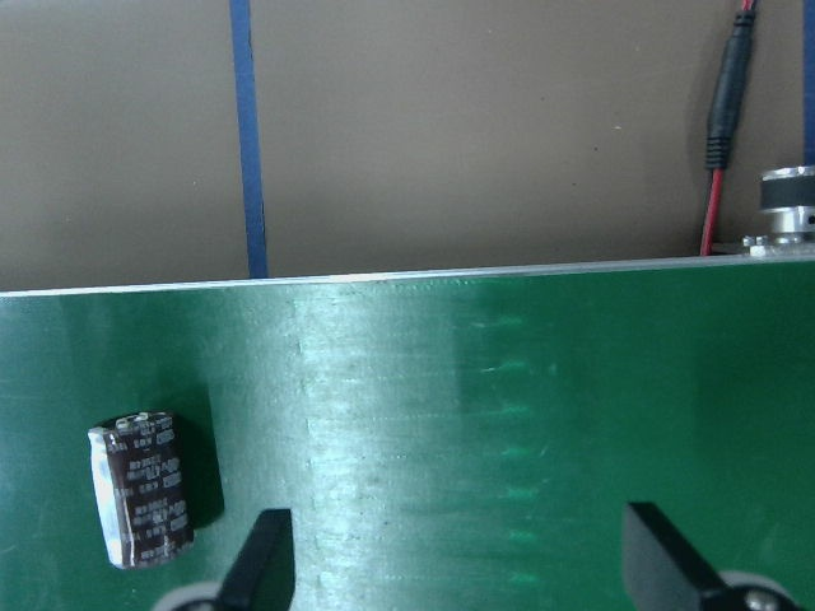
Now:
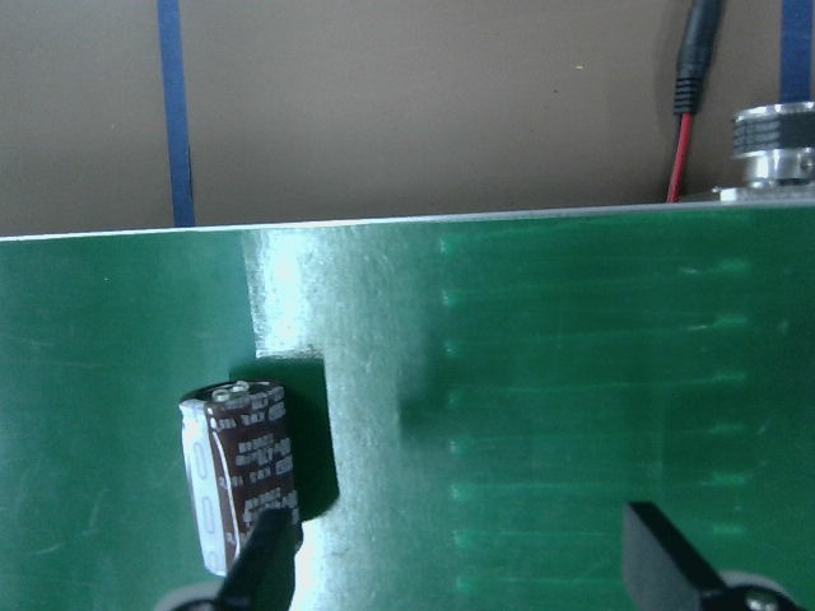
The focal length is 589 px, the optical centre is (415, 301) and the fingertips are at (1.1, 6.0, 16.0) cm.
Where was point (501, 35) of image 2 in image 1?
[545, 99]
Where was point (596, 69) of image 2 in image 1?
[633, 129]
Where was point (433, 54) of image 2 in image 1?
[484, 117]
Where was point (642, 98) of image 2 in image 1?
[676, 154]
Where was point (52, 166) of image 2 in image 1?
[139, 219]
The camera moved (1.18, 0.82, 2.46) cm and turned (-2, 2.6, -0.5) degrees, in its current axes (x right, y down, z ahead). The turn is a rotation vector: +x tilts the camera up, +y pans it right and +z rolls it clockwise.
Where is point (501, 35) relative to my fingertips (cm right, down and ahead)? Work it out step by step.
Same point in image 1: (545, 99)
Lens distortion: small
Corrected for the turn = (545, 99) rotated by (2, -2.6, 0.5) degrees = (521, 79)
Shift in y = 79 - 35 = 44 px
Pixels from centre = 79 - 301 = -222 px
Depth = (focal length * move down - pixels from centre * move ahead) / shift = (589 * 0.82 - (-222) * 2.46) / 44 = (482.98 - (-546.12)) / 44 = 1029.1 / 44 = 23.4 cm
Right of the camera = (x - centre x) * depth / focal length = (501 - 415) * 23.4 / 589 = 3.4 cm
Down from the camera = (y - centre y) * depth / focal length = (35 - 301) * 23.4 / 589 = -10.6 cm
Offset = (right, down, depth) - fingertips = (3.4, -10.6, 23.4) - (1.1, 6.0, 16.0) = (2.3, -16.6, 7.4) cm
If I closed now, would that point be between the fingertips? no
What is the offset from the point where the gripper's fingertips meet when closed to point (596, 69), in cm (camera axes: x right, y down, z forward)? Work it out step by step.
Same point in image 1: (633, 129)
Lens distortion: small
Corrected for the turn = (633, 129) rotated by (2, -2.6, 0.5) degrees = (607, 111)
Shift in y = 111 - 69 = 42 px
Pixels from centre = 111 - 301 = -190 px
Depth = (focal length * move down - pixels from centre * move ahead) / shift = (589 * 0.82 - (-190) * 2.46) / 42 = (482.98 - (-467.4)) / 42 = 950.38 / 42 = 22.6 cm
Right of the camera = (x - centre x) * depth / focal length = (596 - 415) * 22.6 / 589 = 6.9 cm
Down from the camera = (y - centre y) * depth / focal length = (69 - 301) * 22.6 / 589 = -8.9 cm
Offset = (right, down, depth) - fingertips = (6.9, -8.9, 22.6) - (1.1, 6.0, 16.0) = (5.8, -14.9, 6.6) cm
If I closed now, would that point be between the fingertips? no
